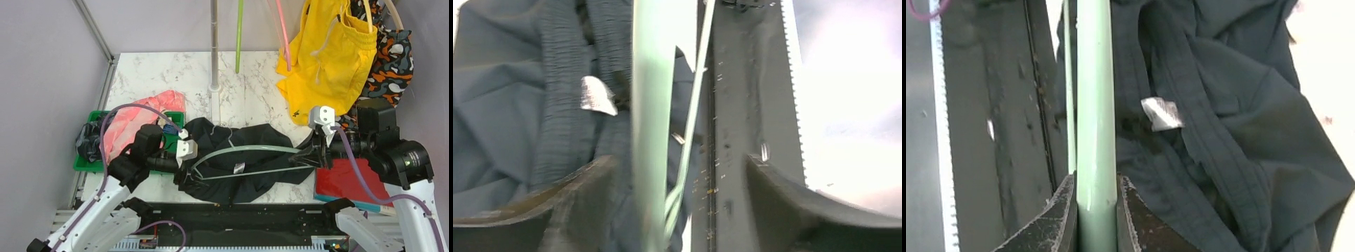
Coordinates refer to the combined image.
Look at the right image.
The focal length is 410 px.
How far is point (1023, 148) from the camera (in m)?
0.488
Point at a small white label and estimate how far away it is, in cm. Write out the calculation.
Position in the image: (1161, 113)
Edge pixels: (1155, 97), (1167, 128)
Apparent span = √((1167 - 1155)² + (128 - 97)²) = 33 px
Actual span ≈ 3.7 cm
Depth = focal length · actual span / apparent span = 410 · 3.7 / 33 = 46.0 cm
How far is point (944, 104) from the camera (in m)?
0.509
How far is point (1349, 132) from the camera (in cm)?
47.6
